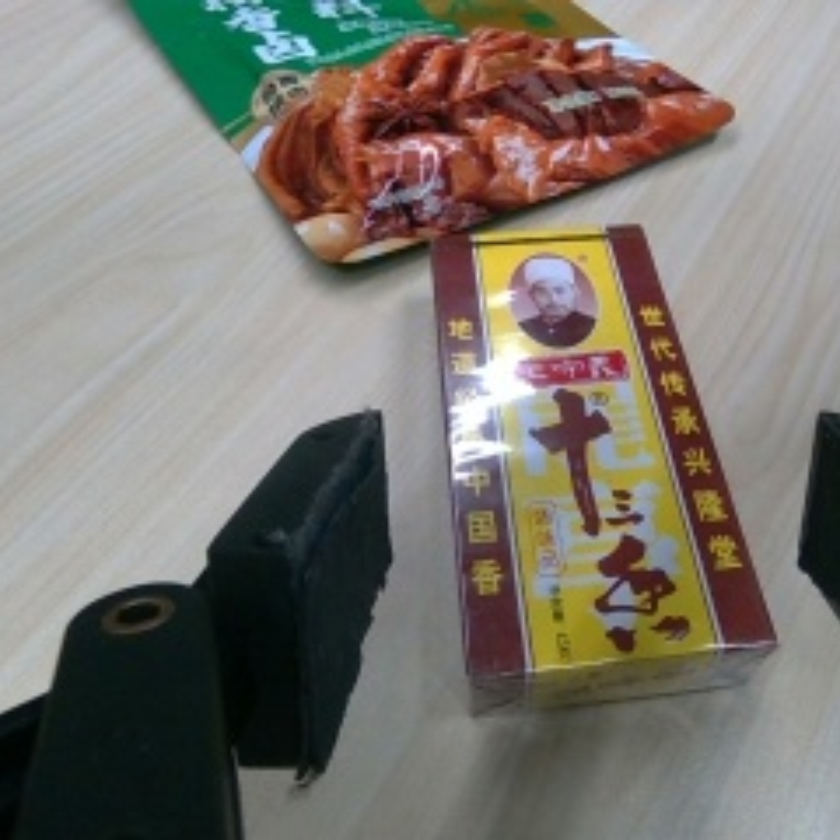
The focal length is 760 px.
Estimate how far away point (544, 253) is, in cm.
20.0
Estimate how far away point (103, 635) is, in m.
0.06
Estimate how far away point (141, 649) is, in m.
0.06
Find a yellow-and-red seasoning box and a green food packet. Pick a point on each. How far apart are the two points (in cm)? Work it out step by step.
Yellow-and-red seasoning box: pixel (610, 600), depth ≈ 14.4 cm
Green food packet: pixel (414, 113), depth ≈ 25.7 cm
Gap in the image plane ≈ 14.9 cm
Depth gap = 25.7 − 14.4 = 11.3 cm
Straight-line distance = √(gap in the image plane² + depth gap²) = √(14.9² + 11.3²) = 18.7 cm
